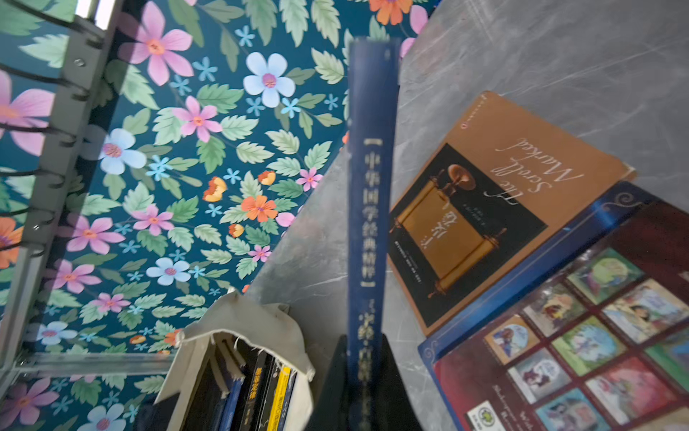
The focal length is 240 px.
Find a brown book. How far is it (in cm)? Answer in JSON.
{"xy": [510, 177], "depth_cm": 22.6}
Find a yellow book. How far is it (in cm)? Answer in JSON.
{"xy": [283, 379], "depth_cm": 35.8}
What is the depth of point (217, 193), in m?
0.519
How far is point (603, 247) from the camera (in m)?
0.165
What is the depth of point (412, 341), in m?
0.260
